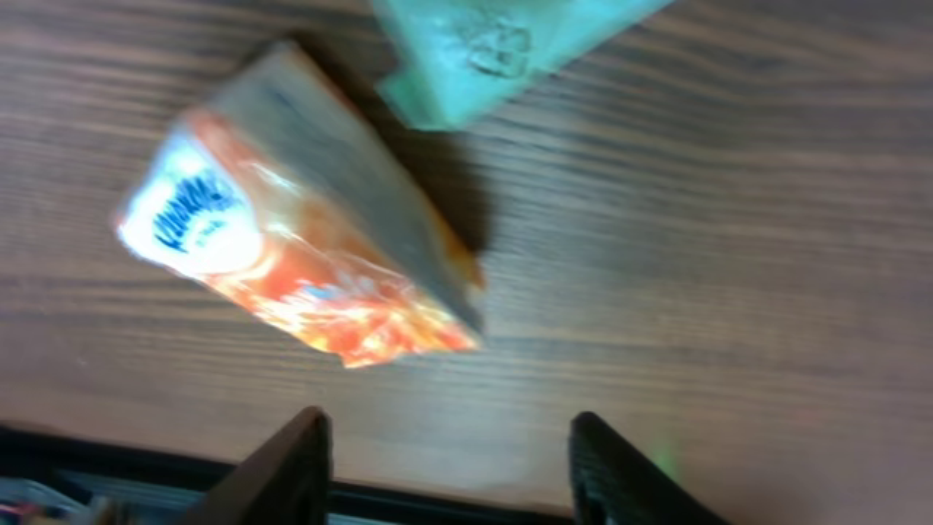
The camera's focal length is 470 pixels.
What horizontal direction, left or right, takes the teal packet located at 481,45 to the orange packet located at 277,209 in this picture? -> left
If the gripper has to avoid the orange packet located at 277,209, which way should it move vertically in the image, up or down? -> down
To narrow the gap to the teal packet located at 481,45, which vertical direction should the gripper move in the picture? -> up
